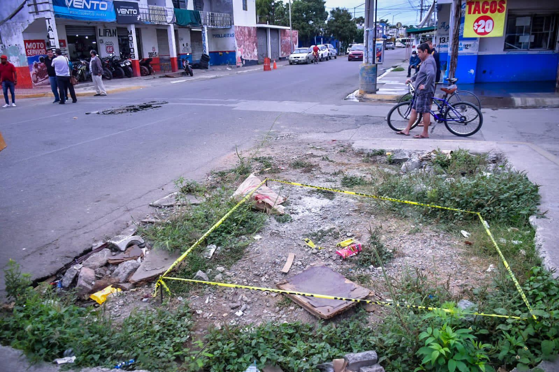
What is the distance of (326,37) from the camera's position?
6575cm

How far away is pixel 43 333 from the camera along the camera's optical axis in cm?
295

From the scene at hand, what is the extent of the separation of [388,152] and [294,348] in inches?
224

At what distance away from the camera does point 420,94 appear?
29.2 ft

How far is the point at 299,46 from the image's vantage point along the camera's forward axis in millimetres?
61688

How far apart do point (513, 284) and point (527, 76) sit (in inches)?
722

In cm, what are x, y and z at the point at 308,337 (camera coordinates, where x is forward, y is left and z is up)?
(312, -21, -110)

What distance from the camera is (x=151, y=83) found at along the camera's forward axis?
2350cm

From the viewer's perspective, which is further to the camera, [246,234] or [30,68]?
[30,68]

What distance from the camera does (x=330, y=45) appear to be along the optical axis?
52594 mm

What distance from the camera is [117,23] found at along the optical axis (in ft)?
86.2

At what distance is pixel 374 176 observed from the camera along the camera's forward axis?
259 inches

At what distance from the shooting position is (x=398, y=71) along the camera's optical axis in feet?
96.1

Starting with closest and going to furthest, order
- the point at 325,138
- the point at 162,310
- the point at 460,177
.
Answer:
1. the point at 162,310
2. the point at 460,177
3. the point at 325,138

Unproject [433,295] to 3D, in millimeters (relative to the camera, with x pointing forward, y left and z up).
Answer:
(3447, -1241, -885)

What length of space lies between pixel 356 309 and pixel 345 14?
68.4 metres

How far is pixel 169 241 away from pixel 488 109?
12.1 metres

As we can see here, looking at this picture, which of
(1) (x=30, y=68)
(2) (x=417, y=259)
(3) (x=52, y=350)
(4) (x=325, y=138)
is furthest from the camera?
(1) (x=30, y=68)

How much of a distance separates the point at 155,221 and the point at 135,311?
1914 millimetres

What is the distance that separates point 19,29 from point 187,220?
840 inches

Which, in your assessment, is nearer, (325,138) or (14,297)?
(14,297)

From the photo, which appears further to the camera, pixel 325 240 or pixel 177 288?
pixel 325 240

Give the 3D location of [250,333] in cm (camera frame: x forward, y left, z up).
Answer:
(306, 21, -106)
